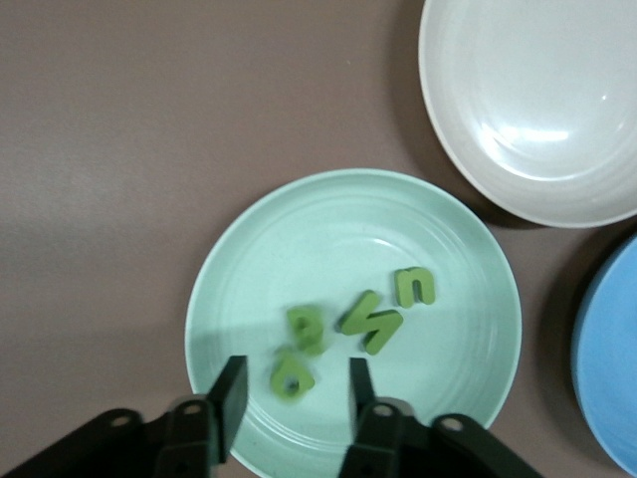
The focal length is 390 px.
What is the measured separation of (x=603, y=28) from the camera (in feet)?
0.797

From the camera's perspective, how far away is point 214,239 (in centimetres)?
23.6

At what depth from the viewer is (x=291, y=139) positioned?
23.5cm

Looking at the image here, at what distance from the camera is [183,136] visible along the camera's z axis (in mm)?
228

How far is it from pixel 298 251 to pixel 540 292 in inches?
6.60

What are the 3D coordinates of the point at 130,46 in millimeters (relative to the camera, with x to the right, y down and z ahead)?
(-110, -114, 220)

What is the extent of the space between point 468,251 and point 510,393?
11.2 cm

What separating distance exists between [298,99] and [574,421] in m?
0.292

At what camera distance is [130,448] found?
0.104 m

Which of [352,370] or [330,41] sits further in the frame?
[330,41]

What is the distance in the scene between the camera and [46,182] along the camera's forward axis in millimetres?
223

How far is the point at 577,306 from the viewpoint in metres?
0.264

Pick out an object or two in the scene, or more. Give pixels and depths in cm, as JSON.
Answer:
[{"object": "green plate", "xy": [260, 260], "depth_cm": 23.1}]

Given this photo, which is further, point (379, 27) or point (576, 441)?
point (576, 441)

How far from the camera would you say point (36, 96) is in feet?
0.716

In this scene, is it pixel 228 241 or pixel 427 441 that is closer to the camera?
pixel 427 441

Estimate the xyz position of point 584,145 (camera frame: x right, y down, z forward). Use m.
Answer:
(0.171, -0.063, 0.249)

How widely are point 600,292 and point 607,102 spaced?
123 millimetres
